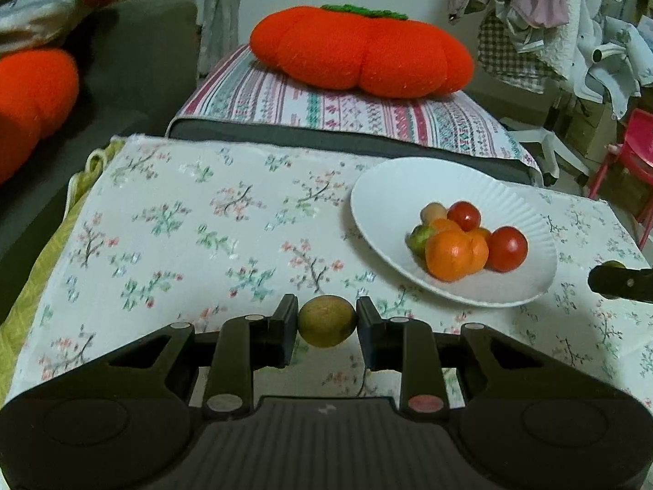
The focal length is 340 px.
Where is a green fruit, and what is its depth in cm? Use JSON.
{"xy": [421, 238], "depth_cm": 28.4}
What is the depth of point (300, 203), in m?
0.353
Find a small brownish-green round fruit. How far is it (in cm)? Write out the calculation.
Location: (328, 320)
Edges: (327, 294), (327, 348)
Size in the image = 348 - 294 = 54 px
Actual size ≈ 2.2 cm
Distance = focal length * actual size / size in the image = 340 * 2.2 / 54 = 13.9 cm
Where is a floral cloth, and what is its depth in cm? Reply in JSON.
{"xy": [198, 222], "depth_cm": 30.5}
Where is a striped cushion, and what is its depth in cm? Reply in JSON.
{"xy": [336, 113], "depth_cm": 43.6}
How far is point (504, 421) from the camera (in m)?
0.050
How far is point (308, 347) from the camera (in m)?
0.227
